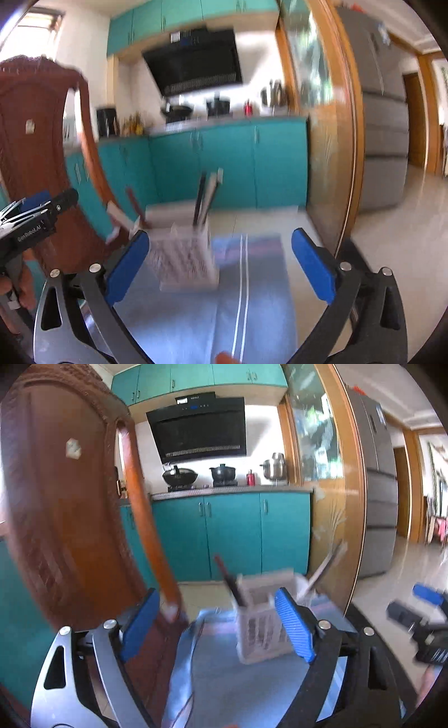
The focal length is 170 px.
Between the white perforated utensil holder at (260, 624) and point (161, 443), the one that comes first in depth is the white perforated utensil holder at (260, 624).
Of point (315, 542) and the blue cloth at (237, 680), nearest the camera position is the blue cloth at (237, 680).
Measured from the camera, the closer of point (148, 673) and point (320, 631) is point (320, 631).
Of point (120, 420) and point (250, 459), the one with the larger depth is point (250, 459).
The segment joining the blue cloth at (237, 680) and the white perforated utensil holder at (260, 624) has a length of 121 millimetres.
